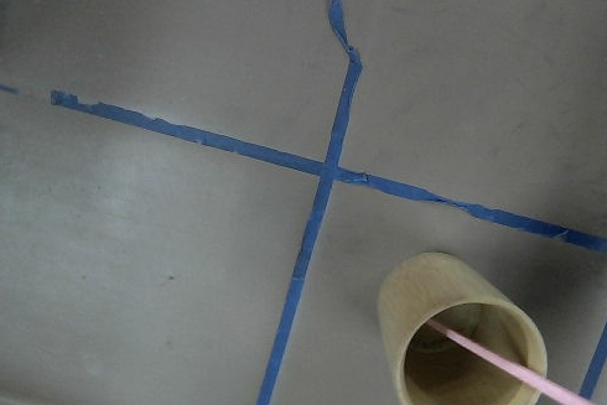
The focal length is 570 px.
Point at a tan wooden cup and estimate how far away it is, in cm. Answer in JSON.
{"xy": [458, 398], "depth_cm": 35.4}
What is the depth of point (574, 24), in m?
0.395
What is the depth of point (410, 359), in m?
0.409
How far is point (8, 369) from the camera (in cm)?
45.2
